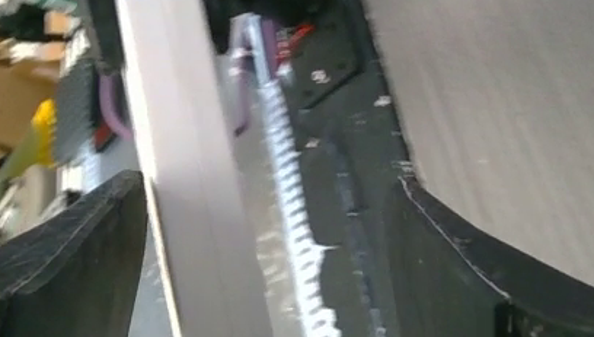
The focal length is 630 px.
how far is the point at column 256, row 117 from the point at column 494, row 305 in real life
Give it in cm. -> 50.2 cm
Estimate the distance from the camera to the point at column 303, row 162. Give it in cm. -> 50.6 cm
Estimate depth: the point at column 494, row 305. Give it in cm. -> 7.1 cm
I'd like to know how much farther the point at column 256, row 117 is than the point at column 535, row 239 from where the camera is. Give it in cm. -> 21.7 cm
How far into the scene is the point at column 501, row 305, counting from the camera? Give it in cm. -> 7.0 cm
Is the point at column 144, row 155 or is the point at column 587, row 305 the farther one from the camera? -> the point at column 144, row 155
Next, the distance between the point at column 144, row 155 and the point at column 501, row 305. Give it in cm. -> 8.8 cm
